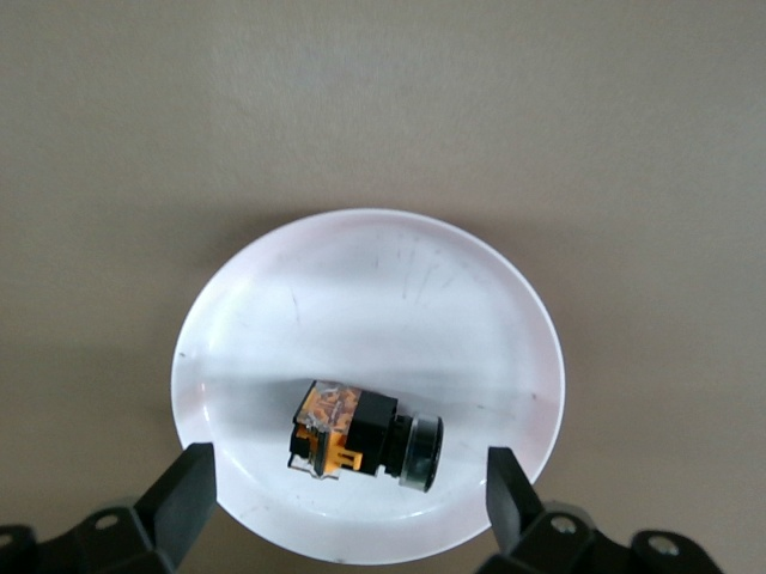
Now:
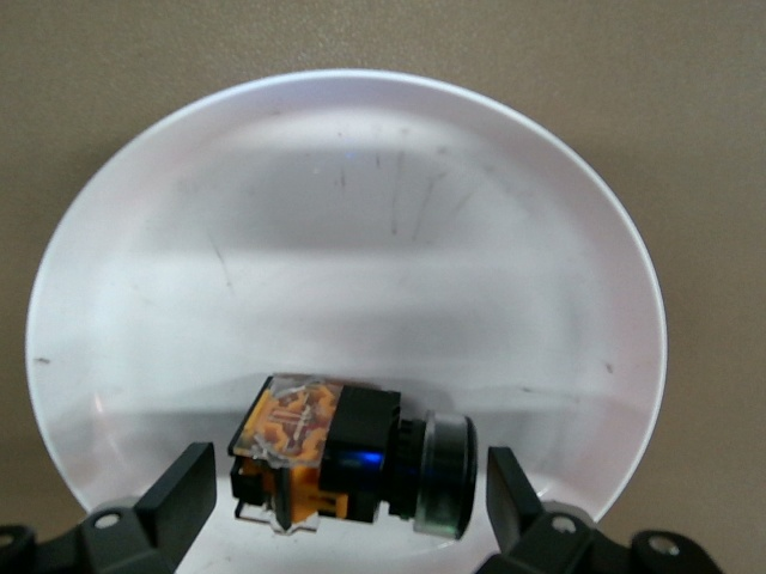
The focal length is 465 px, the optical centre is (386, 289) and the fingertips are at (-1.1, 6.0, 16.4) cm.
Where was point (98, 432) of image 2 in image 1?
[200, 405]
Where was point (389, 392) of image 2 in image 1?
[391, 398]
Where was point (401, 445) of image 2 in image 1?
[396, 429]
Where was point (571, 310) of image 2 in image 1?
[509, 356]
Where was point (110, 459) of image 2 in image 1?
[204, 425]
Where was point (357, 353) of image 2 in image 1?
[371, 370]
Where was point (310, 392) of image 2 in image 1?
[340, 393]
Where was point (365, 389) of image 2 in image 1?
[376, 394]
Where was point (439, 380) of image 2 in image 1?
[423, 394]
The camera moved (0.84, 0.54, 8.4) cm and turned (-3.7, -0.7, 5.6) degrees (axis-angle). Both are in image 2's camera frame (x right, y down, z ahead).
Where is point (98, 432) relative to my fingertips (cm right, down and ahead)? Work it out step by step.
Same point in image 1: (200, 405)
Lens distortion: small
Corrected for the turn = (200, 405) rotated by (3.7, 0.7, -5.6) degrees = (220, 390)
Disparity in x = 220 - 98 = 122 px
Pixels from centre = 220 - 386 = -166 px
Depth = (focal length · move right - pixels from centre · move ahead) / disparity = (465 · 0.84 - (-166) · 8.4) / 122 = (390.6 - (-1394.4)) / 122 = 1785 / 122 = 14.6 cm
Right of the camera = (x - centre x) · depth / focal length = (98 - 386) · 14.6 / 465 = -9.0 cm
Down from the camera = (y - centre y) · depth / focal length = (432 - 289) · 14.6 / 465 = 4.5 cm
From the fingertips = (right, down, depth) - fingertips = (-9.0, 4.5, 14.6) - (-1.1, 6.0, 16.4) = (-7.9, -1.5, -1.8) cm
Between the fingers? no
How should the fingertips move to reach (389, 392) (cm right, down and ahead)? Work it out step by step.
Same point in image 1: (391, 398)
Lens distortion: small
Corrected for the turn = (391, 398) rotated by (3.7, 0.7, -5.6) degrees = (406, 366)
Disparity in y = 366 - 392 = -26 px
Pixels from centre = 366 - 289 = 77 px
Depth = (focal length · move down - pixels from centre · move ahead) / disparity = (465 · 0.54 - 77 · 8.4) / (-26) = (251.1 - 646.8) / (-26) = -395.7 / (-26) = 15.2 cm
Right of the camera = (x - centre x) · depth / focal length = (389 - 386) · 15.2 / 465 = 0.1 cm
Down from the camera = (y - centre y) · depth / focal length = (392 - 289) · 15.2 / 465 = 3.4 cm
From the fingertips = (right, down, depth) - fingertips = (0.1, 3.4, 15.2) - (-1.1, 6.0, 16.4) = (1.2, -2.6, -1.2) cm
Between the fingers? no
